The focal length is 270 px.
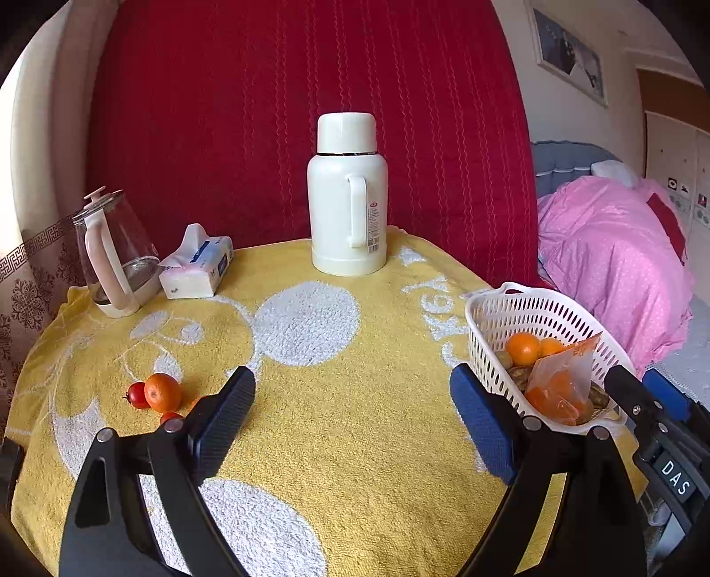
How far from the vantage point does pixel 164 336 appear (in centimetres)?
28.9

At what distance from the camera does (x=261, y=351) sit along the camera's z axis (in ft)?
0.94

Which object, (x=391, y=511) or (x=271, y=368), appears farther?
(x=271, y=368)

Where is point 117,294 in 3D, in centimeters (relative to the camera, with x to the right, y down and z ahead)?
(-32.9, 0.2, 27.9)

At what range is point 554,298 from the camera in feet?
0.82

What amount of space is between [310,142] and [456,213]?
0.53 metres

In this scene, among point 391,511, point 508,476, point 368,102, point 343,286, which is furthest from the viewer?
point 368,102

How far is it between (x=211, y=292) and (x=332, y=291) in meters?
0.18

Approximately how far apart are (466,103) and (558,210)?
27.77 inches

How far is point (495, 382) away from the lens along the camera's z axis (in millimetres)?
175

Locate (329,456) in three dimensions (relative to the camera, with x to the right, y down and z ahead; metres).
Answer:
(-0.018, 0.128, 0.187)

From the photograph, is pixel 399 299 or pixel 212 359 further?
pixel 399 299

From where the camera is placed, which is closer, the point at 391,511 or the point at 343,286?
the point at 391,511

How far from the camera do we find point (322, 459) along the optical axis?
184 millimetres

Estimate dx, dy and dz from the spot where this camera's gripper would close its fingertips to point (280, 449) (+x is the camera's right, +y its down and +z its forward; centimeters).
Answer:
(-5.8, 9.2, 5.9)

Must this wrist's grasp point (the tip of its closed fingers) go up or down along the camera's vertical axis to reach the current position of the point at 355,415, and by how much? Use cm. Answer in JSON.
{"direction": "down", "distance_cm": 7.1}

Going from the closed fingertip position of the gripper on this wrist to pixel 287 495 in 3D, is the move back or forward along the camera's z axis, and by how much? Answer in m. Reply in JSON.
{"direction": "forward", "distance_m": 0.026}

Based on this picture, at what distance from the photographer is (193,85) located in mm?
571

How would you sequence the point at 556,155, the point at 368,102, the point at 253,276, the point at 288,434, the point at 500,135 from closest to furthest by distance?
the point at 288,434
the point at 253,276
the point at 368,102
the point at 500,135
the point at 556,155

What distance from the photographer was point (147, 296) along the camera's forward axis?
36.1cm

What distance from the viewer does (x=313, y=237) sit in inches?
16.75

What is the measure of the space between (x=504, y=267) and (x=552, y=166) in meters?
0.79

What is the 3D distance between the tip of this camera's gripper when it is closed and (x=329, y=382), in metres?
0.13

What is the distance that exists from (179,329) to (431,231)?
2.582ft

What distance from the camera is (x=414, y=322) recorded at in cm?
32.0

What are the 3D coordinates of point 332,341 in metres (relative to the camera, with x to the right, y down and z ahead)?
(-0.022, 0.054, 0.299)

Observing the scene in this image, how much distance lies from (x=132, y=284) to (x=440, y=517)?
49.3 centimetres
